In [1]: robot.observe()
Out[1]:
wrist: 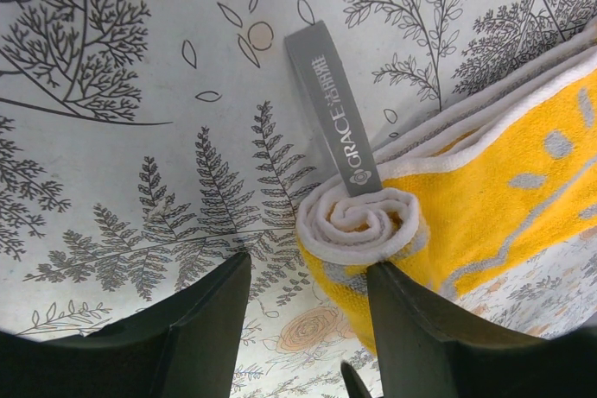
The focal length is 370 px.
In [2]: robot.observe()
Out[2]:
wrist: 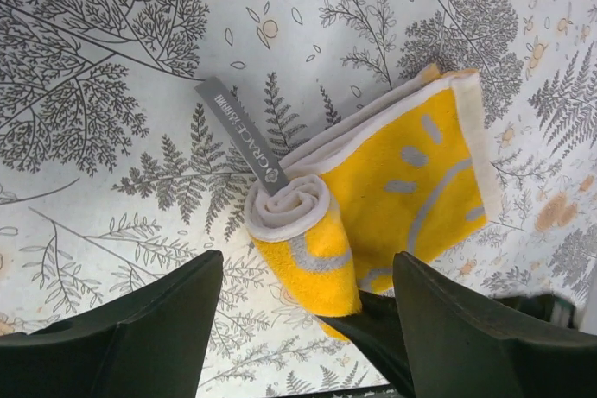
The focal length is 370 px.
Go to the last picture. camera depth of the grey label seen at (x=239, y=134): 18 centimeters
